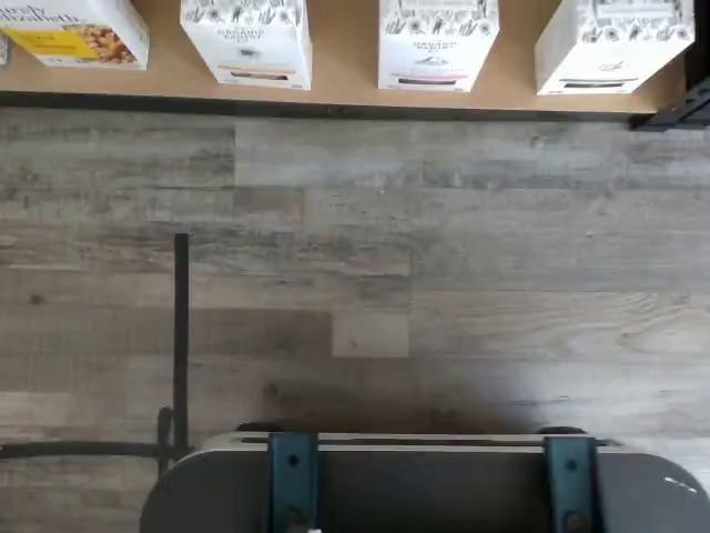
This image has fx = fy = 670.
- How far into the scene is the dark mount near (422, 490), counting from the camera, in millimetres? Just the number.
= 587
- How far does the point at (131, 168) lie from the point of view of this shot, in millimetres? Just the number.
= 935
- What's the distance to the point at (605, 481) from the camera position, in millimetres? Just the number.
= 570
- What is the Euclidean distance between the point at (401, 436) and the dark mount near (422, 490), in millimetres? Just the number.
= 79
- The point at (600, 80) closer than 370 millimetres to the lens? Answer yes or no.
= no
